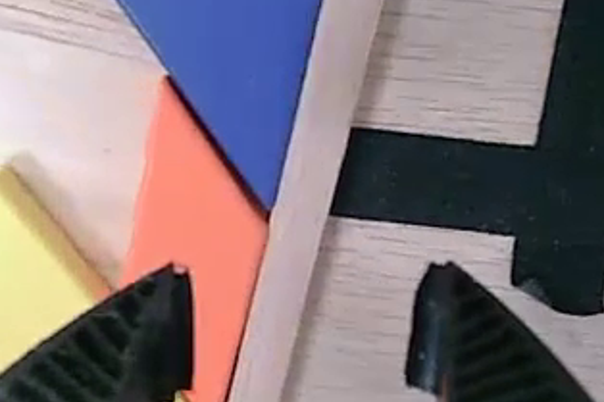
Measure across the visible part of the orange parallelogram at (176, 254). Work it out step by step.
Actual span ≈ 2.6 cm
Edges: (130, 245), (258, 270)
Span in the image = √((258 − 130)² + (270 − 245)²) = 130 px
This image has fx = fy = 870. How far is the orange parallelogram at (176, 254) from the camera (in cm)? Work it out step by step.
Distance = focal length × actual span ÷ span in the image = 870 × 2.6 ÷ 130 = 17.4 cm
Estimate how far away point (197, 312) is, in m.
0.18
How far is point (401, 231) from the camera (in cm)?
17.4
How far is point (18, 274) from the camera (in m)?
0.17
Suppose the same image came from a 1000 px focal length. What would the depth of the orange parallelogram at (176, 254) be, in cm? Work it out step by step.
Distance = focal length × actual span ÷ span in the image = 1000 × 2.6 ÷ 130 = 20.0 cm
